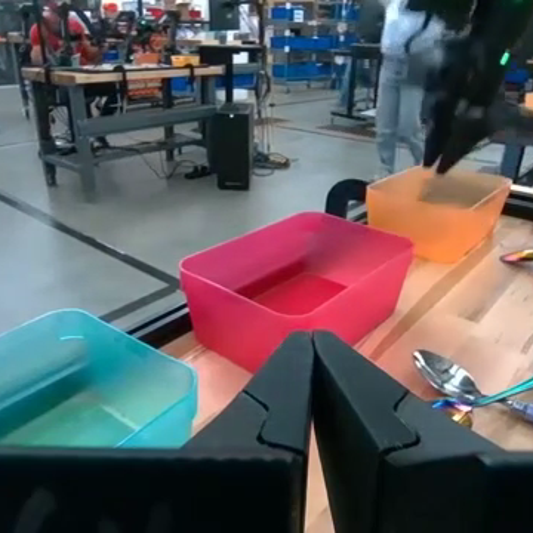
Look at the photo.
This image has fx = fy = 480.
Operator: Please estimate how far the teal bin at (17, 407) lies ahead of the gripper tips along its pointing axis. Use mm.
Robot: 152
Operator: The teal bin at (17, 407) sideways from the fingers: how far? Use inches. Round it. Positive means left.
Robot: +7
